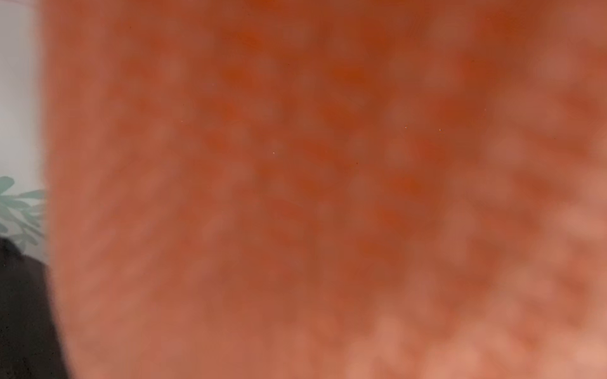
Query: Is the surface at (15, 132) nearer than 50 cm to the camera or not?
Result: yes
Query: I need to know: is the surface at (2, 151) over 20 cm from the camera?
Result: yes
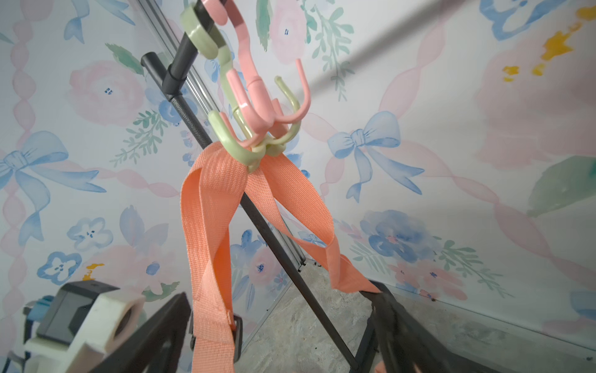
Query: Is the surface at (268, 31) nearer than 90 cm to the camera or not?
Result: yes
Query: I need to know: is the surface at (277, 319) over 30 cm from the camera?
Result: yes
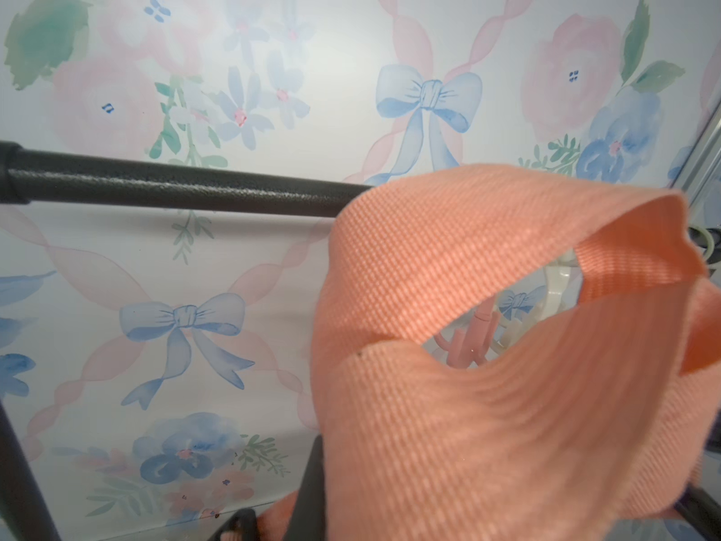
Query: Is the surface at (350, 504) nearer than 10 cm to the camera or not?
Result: yes
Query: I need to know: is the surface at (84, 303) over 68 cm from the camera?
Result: no
